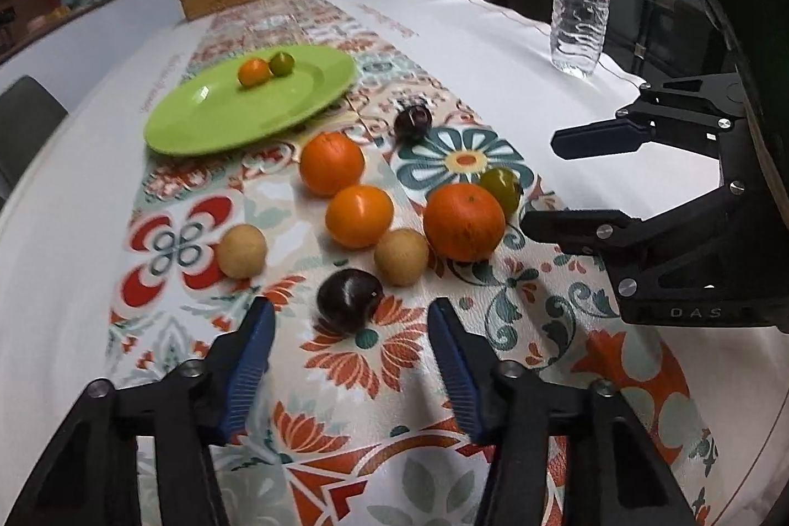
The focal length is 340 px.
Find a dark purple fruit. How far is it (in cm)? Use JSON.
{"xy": [349, 296], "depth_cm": 13.8}
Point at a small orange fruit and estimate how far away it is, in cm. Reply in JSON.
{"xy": [359, 214], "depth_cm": 16.5}
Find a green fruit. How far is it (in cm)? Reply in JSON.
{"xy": [499, 182], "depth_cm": 16.8}
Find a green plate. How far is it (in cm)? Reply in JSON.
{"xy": [209, 115], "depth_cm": 30.6}
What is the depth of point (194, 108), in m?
0.324
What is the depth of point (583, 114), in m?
0.248
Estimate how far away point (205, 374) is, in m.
0.072
